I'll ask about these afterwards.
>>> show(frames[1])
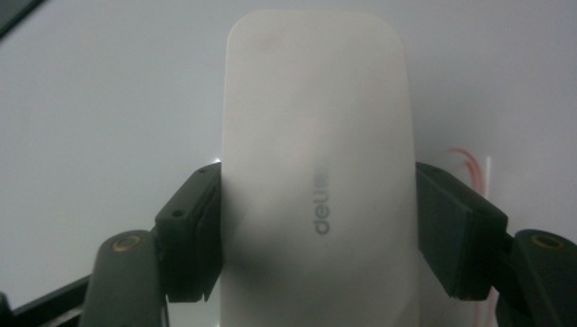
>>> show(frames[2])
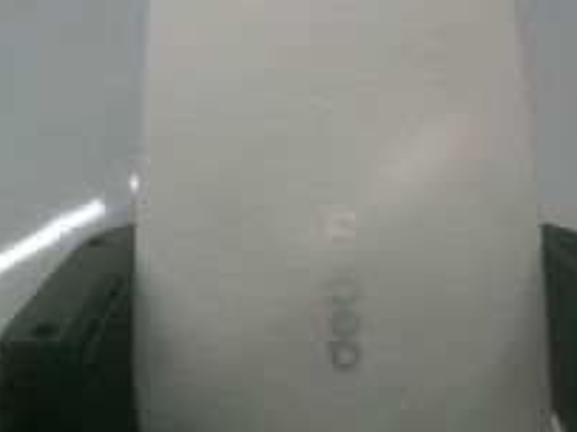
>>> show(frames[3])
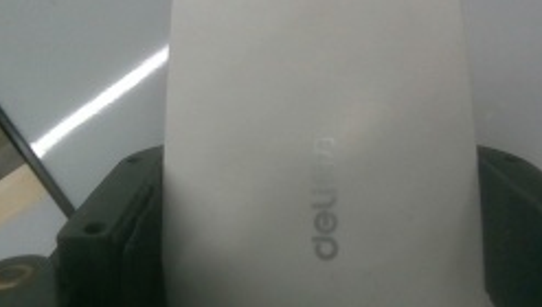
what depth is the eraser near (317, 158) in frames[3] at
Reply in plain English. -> 90 mm or so.
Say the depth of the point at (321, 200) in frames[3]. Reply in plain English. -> Its depth is about 89 mm.
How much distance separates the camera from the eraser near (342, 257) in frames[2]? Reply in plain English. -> Looks like 89 mm.
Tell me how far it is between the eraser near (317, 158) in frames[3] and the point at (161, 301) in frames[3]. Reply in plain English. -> Around 38 mm, point to point.
